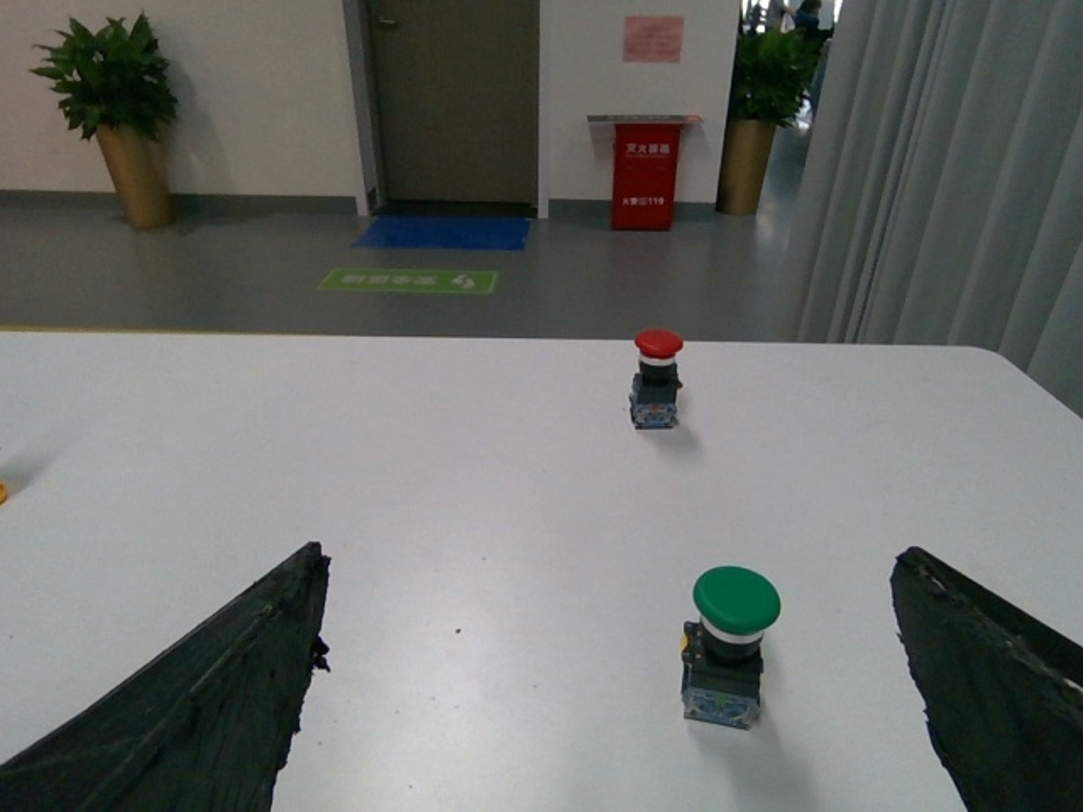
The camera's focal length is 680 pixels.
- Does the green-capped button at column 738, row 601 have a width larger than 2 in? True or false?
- false
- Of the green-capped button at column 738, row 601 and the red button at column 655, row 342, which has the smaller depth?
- the green-capped button
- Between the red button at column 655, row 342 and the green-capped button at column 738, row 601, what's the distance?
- roughly 27.7 cm
